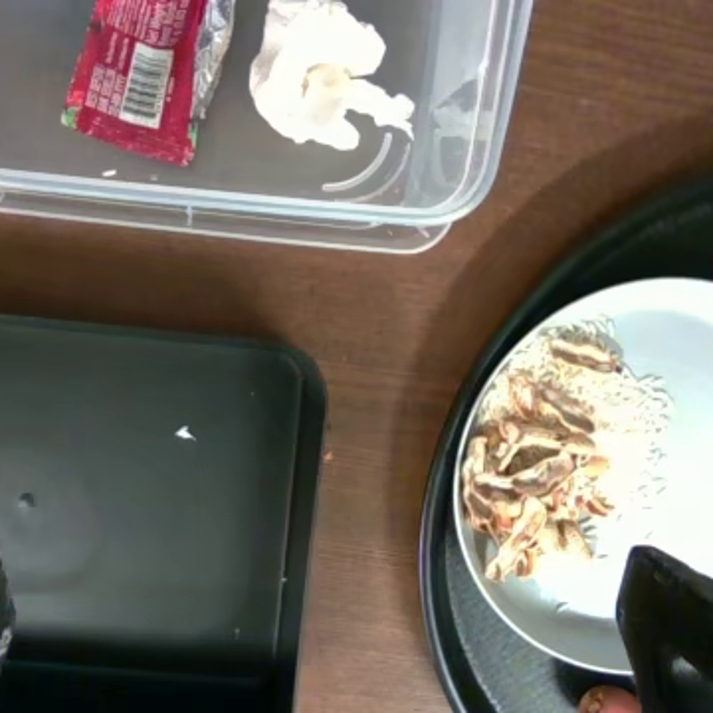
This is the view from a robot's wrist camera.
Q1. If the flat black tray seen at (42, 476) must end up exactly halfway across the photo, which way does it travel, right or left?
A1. right

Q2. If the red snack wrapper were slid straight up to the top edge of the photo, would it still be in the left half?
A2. yes

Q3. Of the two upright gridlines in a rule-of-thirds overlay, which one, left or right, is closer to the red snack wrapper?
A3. left

